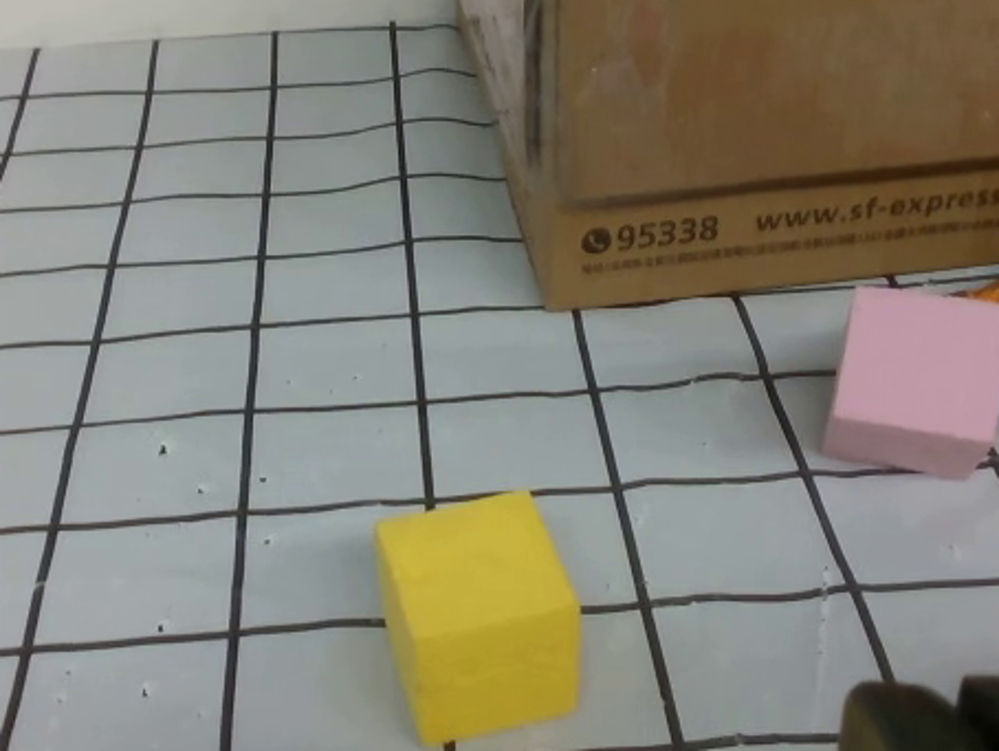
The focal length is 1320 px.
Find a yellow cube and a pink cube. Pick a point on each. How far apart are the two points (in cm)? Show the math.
Yellow cube: pixel (480, 600), depth ≈ 27.0 cm
Pink cube: pixel (916, 408), depth ≈ 33.3 cm
Gap across the image ≈ 11.9 cm
Depth gap = 33.3 - 27.0 = 6.3 cm
Distance = sqrt(gap across the image^2 + depth gap^2) = sqrt(11.9^2 + 6.3^2) = 13.5 cm
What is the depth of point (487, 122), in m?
0.489
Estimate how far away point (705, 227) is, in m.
0.380
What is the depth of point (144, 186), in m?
0.466
